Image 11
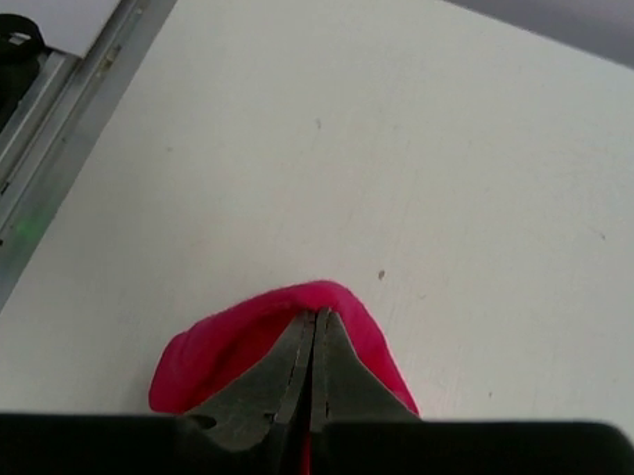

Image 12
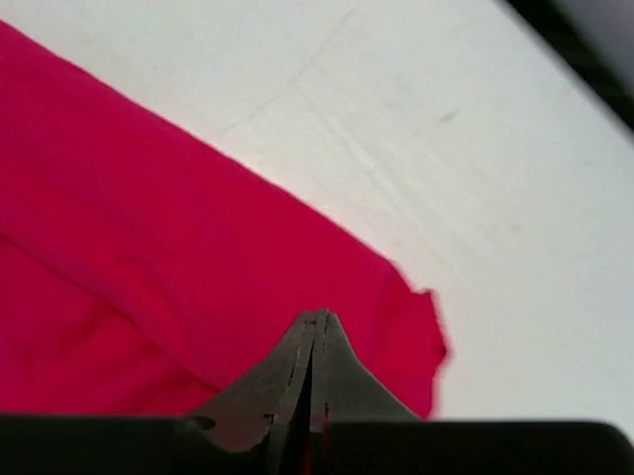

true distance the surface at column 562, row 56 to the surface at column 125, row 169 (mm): 238
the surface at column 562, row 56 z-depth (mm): 299
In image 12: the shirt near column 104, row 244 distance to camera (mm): 224
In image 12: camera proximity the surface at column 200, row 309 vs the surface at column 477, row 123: surface at column 200, row 309
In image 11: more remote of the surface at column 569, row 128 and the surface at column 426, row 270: surface at column 569, row 128
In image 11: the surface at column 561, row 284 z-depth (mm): 361
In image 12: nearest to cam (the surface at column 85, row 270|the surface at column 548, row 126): surface at column 85, row 270
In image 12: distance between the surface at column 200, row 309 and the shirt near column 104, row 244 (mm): 47
